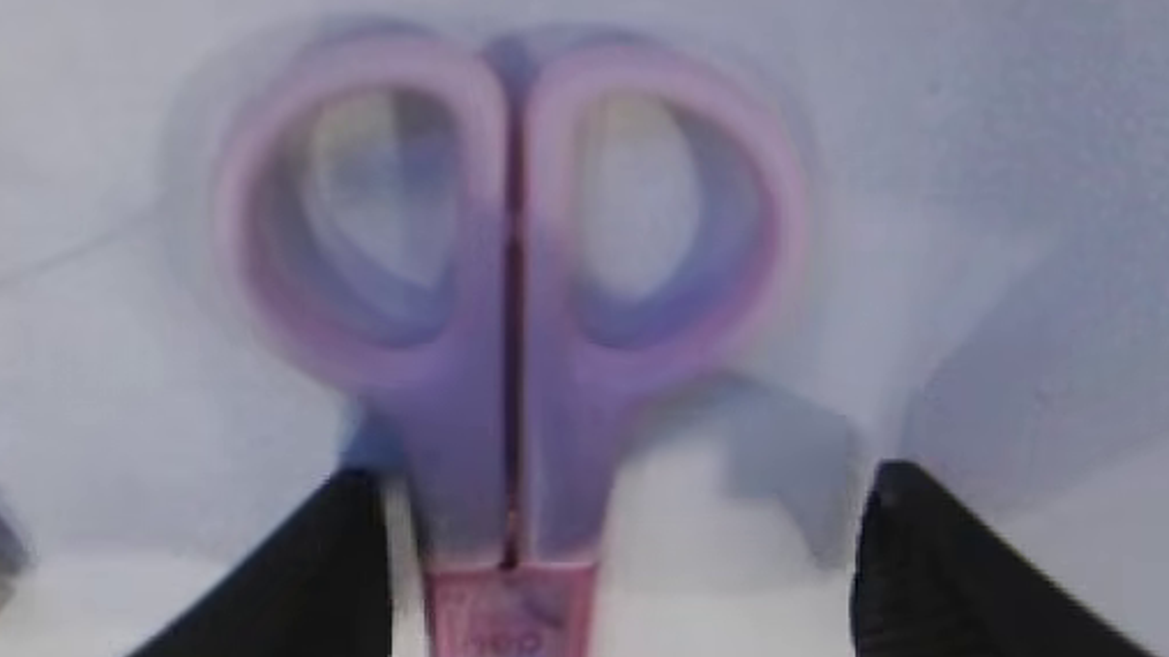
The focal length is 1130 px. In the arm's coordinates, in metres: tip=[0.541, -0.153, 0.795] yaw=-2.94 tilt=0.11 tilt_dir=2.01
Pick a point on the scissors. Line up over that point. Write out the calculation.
Scissors: pixel (513, 282)
Going straight down, the gripper lands at: (618, 499)
Gap right in the image ≈ -0.010 m
Gap up in the image ≈ 0.027 m
Image right, in the arm's axes = (cos(yaw), sin(yaw)) = (cos(-2.94), sin(-2.94)) = (-0.980, -0.200)
Image up, in the arm's axes = (-sin(yaw), cos(yaw)) = (0.200, -0.980)
Move = gap right × image right + gap up × image up = -0.010 × (-0.980, -0.200) + 0.027 × (0.200, -0.980) = (0.015, -0.024) m
Goal = tip + move = (0.541, -0.153) + (0.015, -0.024) = (0.556, -0.177) m
Length of the move = √(0.015² + (-0.024)²) = 0.028 m
Lined up to begin with (within 0.02 m)? 0.028 ≥ 0.02, so no
